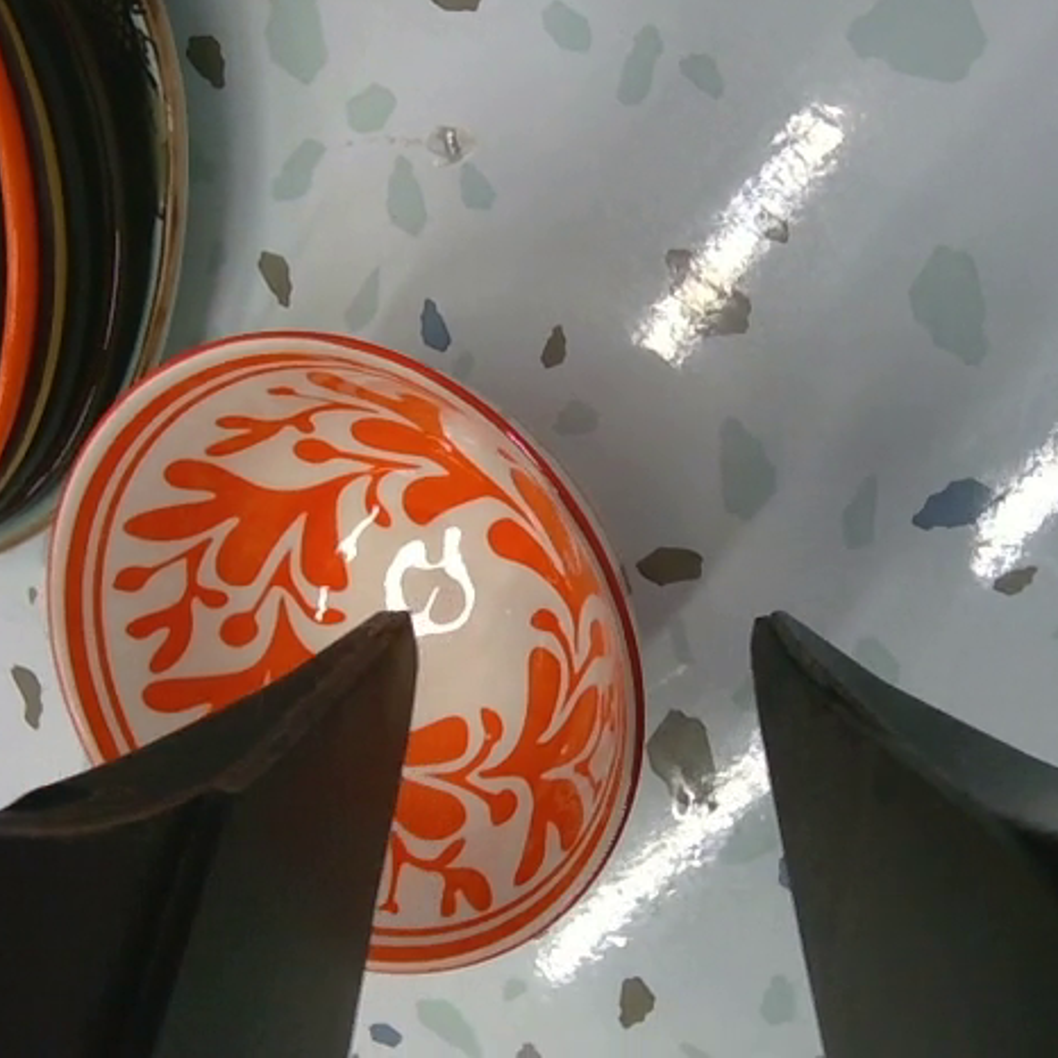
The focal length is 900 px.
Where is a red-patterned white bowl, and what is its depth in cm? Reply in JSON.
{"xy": [294, 484], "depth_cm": 18.5}
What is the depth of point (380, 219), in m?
0.192
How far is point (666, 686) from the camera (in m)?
0.196
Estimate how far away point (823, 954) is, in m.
0.110
